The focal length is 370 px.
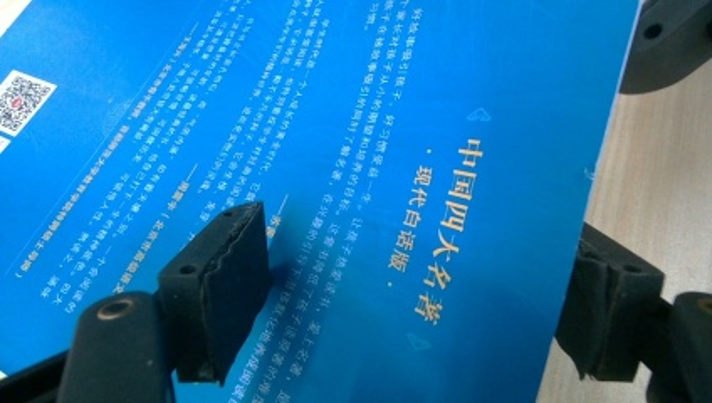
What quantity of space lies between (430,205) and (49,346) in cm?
10.8

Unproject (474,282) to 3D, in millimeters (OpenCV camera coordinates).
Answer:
(24, 17, 76)

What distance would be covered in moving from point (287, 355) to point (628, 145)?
140 millimetres

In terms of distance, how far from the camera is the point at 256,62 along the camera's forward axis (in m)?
0.131

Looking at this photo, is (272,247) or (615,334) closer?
(615,334)

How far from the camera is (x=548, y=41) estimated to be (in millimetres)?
77

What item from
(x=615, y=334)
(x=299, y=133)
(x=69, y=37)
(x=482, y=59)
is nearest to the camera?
(x=615, y=334)

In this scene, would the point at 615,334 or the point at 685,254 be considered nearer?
the point at 615,334

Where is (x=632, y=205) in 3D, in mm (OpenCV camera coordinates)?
(96, 1, 126)

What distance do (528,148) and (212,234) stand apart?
0.068 m

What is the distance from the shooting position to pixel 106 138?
5.27 inches

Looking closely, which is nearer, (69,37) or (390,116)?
(390,116)

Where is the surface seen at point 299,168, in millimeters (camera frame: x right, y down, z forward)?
(-18, -10, 112)

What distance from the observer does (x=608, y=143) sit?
0.136 metres

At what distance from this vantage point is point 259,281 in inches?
3.29

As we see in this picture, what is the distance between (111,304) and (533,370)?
7.6 centimetres

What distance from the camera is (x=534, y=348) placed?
0.223 feet

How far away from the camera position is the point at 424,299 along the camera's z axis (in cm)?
8.9

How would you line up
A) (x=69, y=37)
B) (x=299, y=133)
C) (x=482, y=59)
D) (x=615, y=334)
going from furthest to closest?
(x=69, y=37), (x=299, y=133), (x=482, y=59), (x=615, y=334)

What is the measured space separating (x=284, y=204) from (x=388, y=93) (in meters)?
0.045

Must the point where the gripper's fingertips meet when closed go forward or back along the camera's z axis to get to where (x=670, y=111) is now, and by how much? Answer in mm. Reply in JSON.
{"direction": "forward", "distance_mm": 24}

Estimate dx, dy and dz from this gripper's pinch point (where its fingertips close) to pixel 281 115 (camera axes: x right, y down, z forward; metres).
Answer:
(-0.035, -0.036, 0.008)

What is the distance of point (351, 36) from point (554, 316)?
0.102 meters

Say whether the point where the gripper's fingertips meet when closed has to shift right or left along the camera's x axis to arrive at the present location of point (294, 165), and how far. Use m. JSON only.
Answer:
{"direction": "left", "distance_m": 0.029}

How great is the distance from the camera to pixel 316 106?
118mm

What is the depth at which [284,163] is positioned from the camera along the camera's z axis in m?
0.115

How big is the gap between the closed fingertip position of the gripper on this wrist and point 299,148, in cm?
3.7
